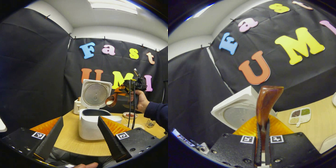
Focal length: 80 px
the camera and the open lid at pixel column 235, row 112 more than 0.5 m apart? No.
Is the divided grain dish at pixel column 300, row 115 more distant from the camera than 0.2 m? Yes.
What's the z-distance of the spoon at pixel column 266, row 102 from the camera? 0.081 m.
